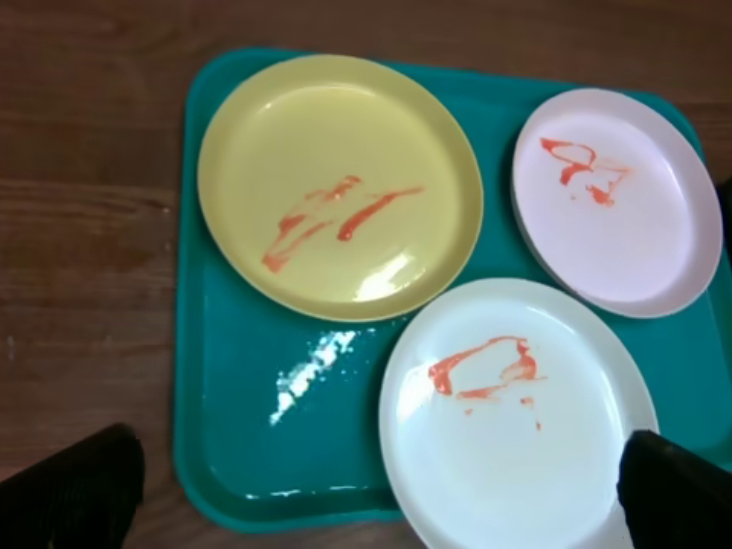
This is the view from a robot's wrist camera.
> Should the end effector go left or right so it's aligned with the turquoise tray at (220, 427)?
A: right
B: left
B
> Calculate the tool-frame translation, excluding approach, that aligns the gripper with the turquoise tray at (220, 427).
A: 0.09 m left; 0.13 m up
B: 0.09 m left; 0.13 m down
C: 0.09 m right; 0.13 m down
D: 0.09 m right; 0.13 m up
B
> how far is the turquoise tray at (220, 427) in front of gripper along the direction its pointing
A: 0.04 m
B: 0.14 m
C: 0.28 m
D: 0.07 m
B
